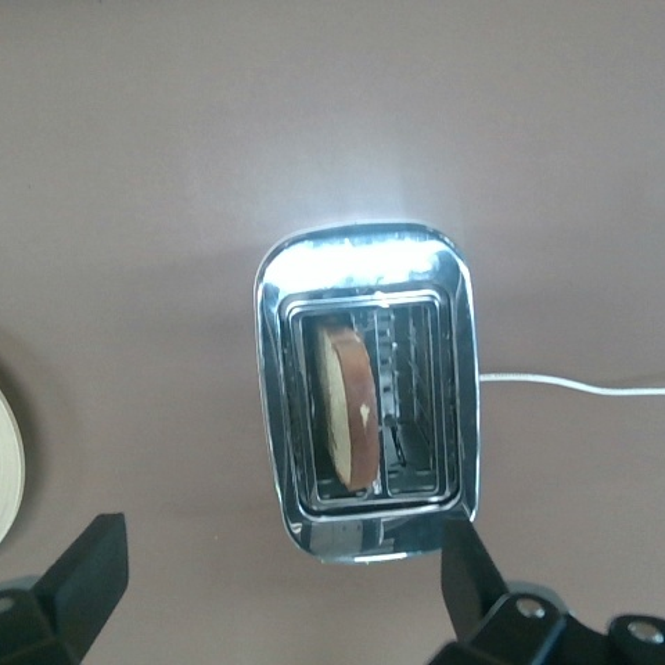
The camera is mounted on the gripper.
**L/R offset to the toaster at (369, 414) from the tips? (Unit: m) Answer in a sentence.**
The lateral move that lines the hand up with the toaster at (369, 414) is 0.039 m right.

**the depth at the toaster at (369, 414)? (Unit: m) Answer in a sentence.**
From where the picture was taken, the toaster at (369, 414) is about 0.329 m away.

